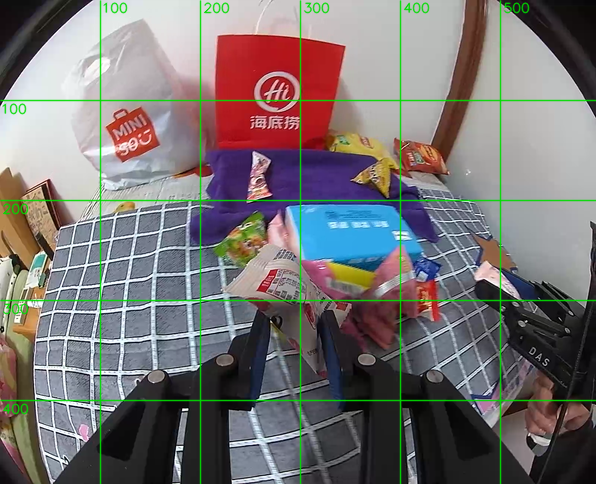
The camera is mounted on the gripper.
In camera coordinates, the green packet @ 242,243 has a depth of 22.4 cm.
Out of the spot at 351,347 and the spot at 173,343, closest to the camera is the spot at 351,347.
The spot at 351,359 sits 7.7 cm from the camera.
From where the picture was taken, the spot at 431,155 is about 56.0 cm away.
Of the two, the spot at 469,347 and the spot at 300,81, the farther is the spot at 300,81.
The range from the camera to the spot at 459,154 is 56.0 cm.
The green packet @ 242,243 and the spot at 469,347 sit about 31.5 cm from each other.
